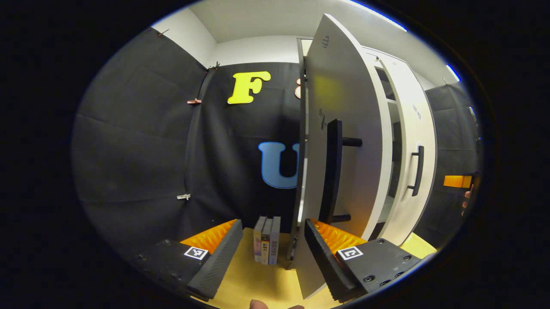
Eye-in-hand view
If I'm looking through this camera, how far away is pixel (295, 112)? Reply in plain English.

Close to 87.1 centimeters.

Find the depth of pixel (240, 89). Reply in plain English.

Its depth is about 89.3 centimeters.

From where this photo was taken, how far away is pixel (175, 104)? Reply in plain English.

It's roughly 63.3 centimeters from the lens.

Say whether pixel (276, 198) is located less than 200 centimeters from the camera that shot this. Reply YES or NO.

YES

please estimate depth for pixel (175, 168)
Reply in plain English.

Around 67.9 centimeters.

